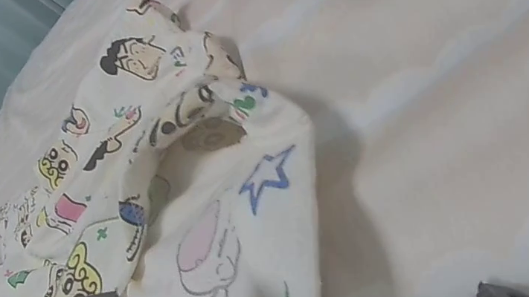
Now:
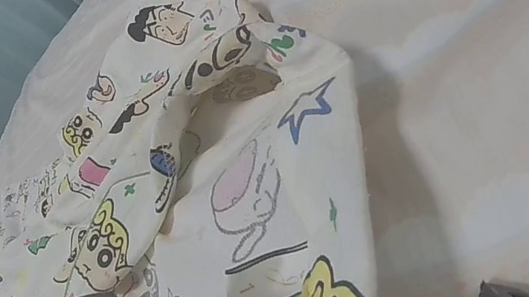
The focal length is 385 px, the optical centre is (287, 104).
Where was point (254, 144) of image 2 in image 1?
[217, 205]
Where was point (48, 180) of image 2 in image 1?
[27, 208]
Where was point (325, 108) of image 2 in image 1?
[283, 181]
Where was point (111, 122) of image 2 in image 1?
[85, 157]
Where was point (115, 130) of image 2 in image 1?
[89, 167]
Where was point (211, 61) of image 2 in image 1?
[174, 119]
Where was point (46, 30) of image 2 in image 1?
[27, 39]
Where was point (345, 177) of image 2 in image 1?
[300, 254]
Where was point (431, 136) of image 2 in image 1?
[389, 206]
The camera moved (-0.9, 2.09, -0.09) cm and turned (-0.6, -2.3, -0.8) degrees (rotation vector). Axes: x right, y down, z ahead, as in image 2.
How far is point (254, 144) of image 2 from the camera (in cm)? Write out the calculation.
Match in image 1: (217, 205)
Lens distortion: small
Without the rotation = (217, 205) rotated by (0.6, 2.3, 0.8) degrees = (232, 199)
Shift in y = 199 − 144 = 55 px
Pixels from centre = 199 − 104 = 95 px
Depth = (focal length × move down − pixels from centre × move ahead) / shift = (385 × 2.09 − 95 × (-0.09)) / 55 = (804.65 − (-8.55)) / 55 = 813.2 / 55 = 14.8 cm
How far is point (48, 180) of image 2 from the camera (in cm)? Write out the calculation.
Match in image 1: (27, 208)
Lens distortion: too large to triangulate
Estimated depth ≈ 37.2 cm
